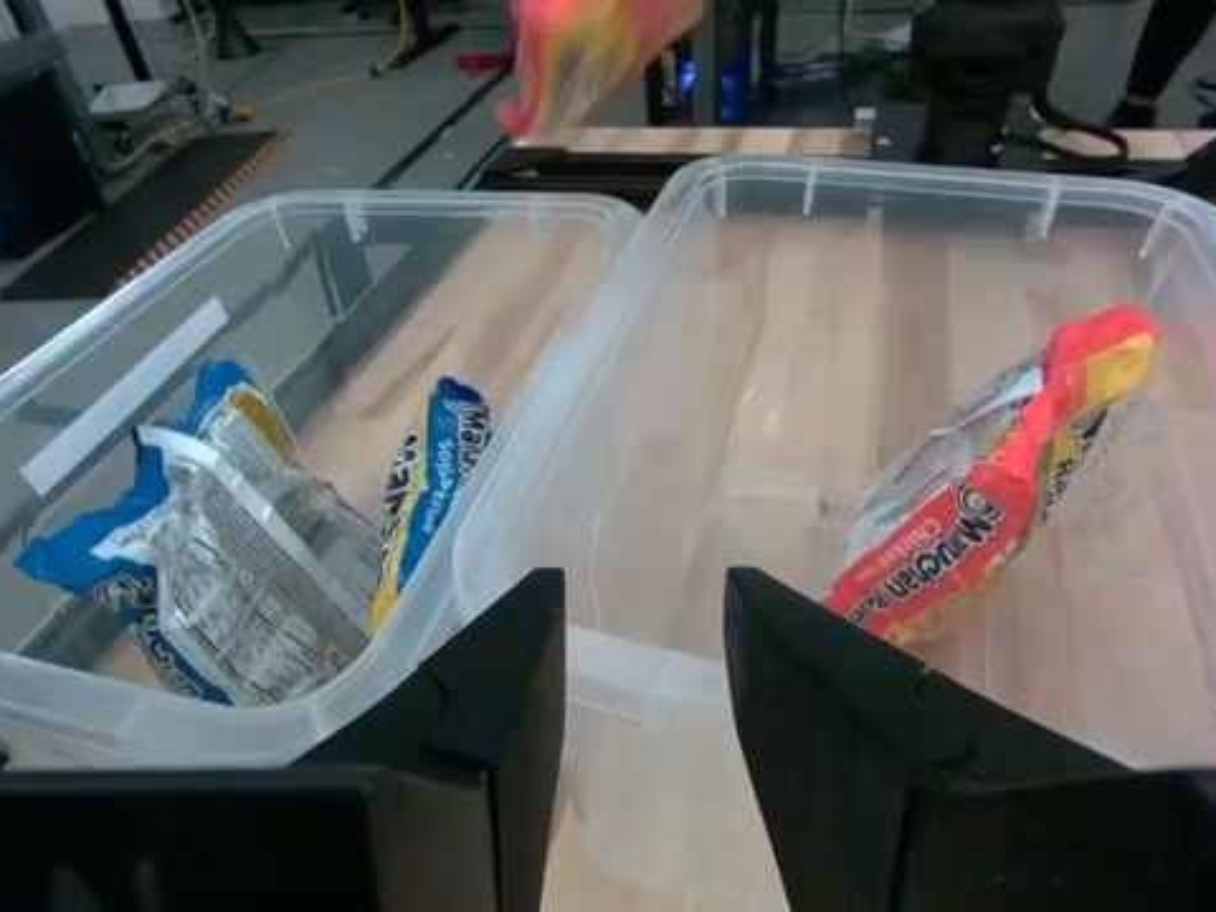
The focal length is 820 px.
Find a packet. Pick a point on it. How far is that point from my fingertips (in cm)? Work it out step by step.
Where the fingertips would meet: at (643, 605), depth ≈ 11.0 cm
Packet: at (956, 505), depth ≈ 26.1 cm
Forward = object depth - fingertip depth = 26.1 - 11.0 = 15.1 cm
Right of the fingertips ≈ 11.4 cm
Down from the fingertips ≈ -0.5 cm
Straight-line distance = √(forward² + right² + down²) = √(15.1² + 11.4² + (-0.5)²) = 18.9 cm
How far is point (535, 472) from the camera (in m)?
0.212
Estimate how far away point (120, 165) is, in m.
3.481
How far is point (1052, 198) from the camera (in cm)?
30.6
